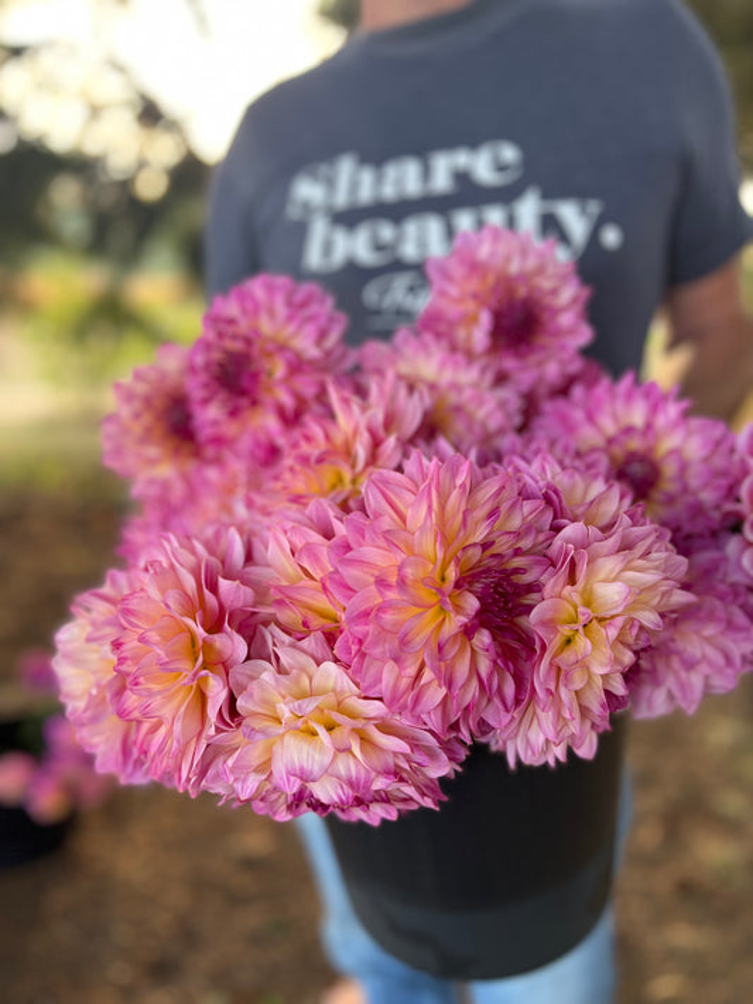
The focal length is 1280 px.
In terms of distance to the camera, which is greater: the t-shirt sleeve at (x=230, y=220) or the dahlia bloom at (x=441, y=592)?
the t-shirt sleeve
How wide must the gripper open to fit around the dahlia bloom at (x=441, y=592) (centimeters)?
12.8 centimeters
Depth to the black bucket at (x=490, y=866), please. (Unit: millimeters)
984 millimeters
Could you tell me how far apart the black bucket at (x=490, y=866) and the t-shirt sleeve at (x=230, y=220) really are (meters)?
0.873 meters
